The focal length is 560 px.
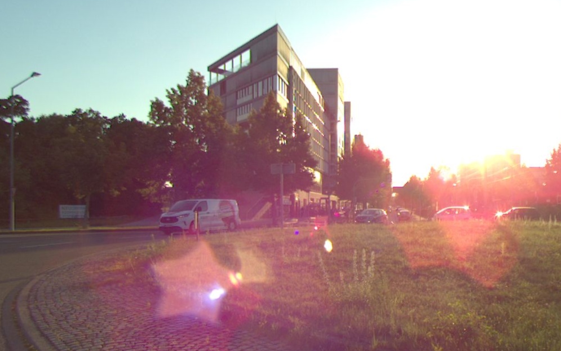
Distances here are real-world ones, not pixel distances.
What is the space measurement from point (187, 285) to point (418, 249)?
5700mm

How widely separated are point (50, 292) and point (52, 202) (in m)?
71.8

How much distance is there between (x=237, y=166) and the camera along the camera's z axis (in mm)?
47752

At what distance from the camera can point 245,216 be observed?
1403 inches

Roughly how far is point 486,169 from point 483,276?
164 feet

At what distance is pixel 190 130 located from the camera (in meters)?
52.1

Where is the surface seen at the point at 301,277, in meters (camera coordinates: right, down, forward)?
(0.37, 1.63, 9.21)

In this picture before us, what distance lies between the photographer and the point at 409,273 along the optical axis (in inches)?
374

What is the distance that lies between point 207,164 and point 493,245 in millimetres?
36145

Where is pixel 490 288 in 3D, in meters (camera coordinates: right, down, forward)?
(2.92, 1.52, 7.47)

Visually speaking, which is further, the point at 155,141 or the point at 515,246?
the point at 155,141

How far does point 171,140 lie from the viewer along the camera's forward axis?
158 feet

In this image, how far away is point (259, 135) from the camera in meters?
54.2

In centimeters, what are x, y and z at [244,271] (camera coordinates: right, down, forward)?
(-61, 169, 1023)

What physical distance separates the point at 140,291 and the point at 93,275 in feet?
9.01

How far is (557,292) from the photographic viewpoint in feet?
22.9

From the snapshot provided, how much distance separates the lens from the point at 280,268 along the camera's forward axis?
417 inches

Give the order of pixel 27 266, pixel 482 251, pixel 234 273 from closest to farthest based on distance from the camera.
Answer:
pixel 234 273 → pixel 482 251 → pixel 27 266

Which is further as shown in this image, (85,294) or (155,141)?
(155,141)

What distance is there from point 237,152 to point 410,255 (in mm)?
39328

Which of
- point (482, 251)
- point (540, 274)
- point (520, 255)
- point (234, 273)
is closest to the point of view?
point (540, 274)

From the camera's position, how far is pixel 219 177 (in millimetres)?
49359
